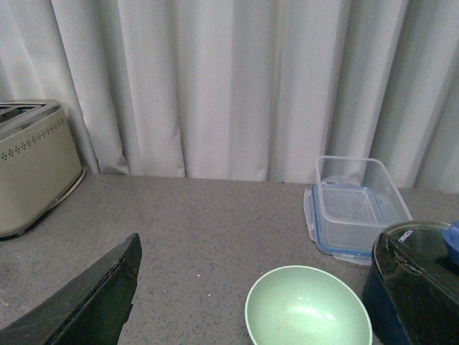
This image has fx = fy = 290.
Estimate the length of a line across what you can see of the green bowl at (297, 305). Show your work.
Physical size ≈ 13.0 cm
Edges: (245, 305), (363, 305)
Size in the image = 363 - 245 = 118 px
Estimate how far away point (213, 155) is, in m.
0.616
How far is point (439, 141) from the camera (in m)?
0.574
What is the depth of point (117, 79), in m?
0.572
